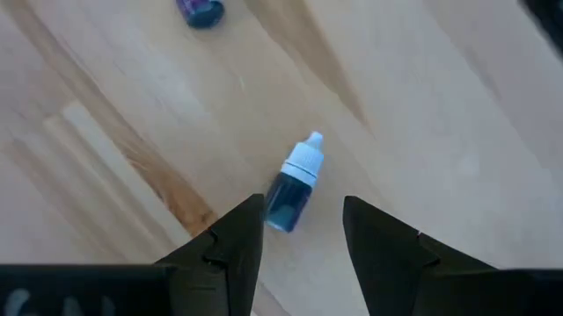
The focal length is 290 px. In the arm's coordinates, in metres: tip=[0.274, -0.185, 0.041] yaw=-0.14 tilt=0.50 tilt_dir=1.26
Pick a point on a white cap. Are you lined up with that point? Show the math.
White cap: at (304, 159)
Spot straight below the gripper: (297, 208)
Offset right in the picture ≈ 0.005 m
Offset up in the picture ≈ 0.025 m
Picture right, in the arm's axes = (cos(yaw), sin(yaw)) = (cos(-0.14), sin(-0.14)) = (0.990, -0.140)
Picture up, in the arm's axes = (-sin(yaw), cos(yaw)) = (0.140, 0.990)
Move = offset right · picture right + offset up · picture up = 0.005 · (0.990, -0.140) + 0.025 · (0.140, 0.990) = (0.008, 0.024) m
Target = tip + move = (0.274, -0.185) + (0.008, 0.024) = (0.282, -0.161) m
Distance to move = √(0.008² + 0.024²) = 0.025 m
Lined up (within 0.02 m)? 0.025 ≥ 0.02, so no
